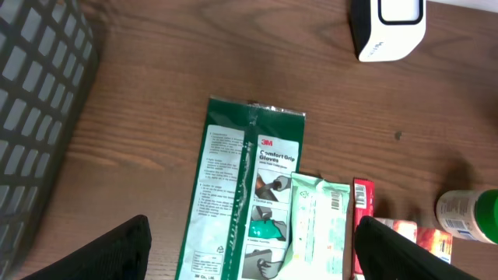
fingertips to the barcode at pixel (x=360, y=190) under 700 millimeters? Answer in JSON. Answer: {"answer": true}
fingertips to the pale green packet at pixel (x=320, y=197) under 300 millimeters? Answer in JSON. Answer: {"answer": true}
